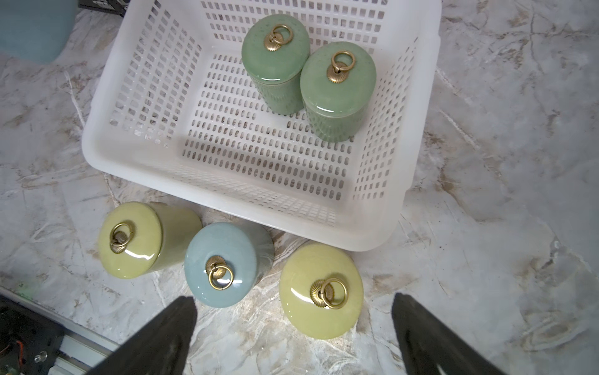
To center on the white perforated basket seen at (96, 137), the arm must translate left.
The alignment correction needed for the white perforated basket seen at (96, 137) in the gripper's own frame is 22.5 cm to the left and 2.9 cm up.
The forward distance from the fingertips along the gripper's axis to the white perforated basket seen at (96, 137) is 17.0 cm.
